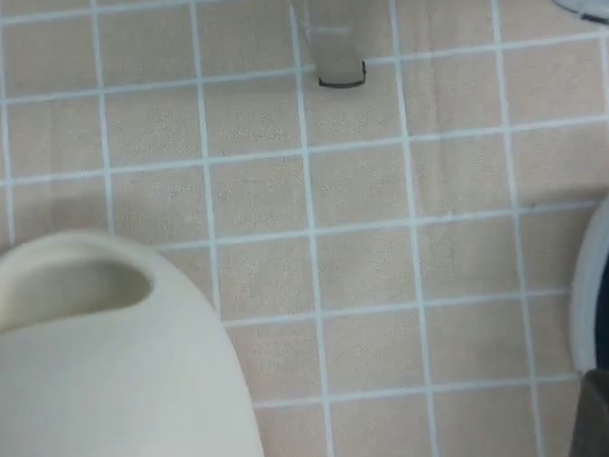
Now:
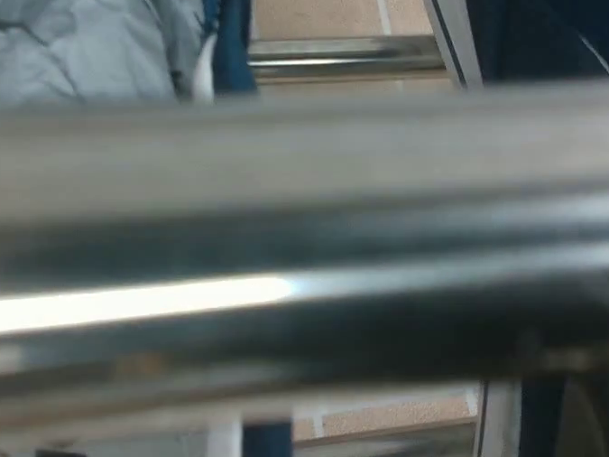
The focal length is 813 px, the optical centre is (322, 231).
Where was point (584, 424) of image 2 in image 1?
on the gripper
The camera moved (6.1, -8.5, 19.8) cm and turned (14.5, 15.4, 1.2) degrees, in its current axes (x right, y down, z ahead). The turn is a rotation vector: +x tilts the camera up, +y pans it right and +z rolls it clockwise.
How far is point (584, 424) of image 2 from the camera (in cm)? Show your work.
Match in image 1: it moves with the camera, so can't triangulate
Estimated depth ≈ 10.6 cm
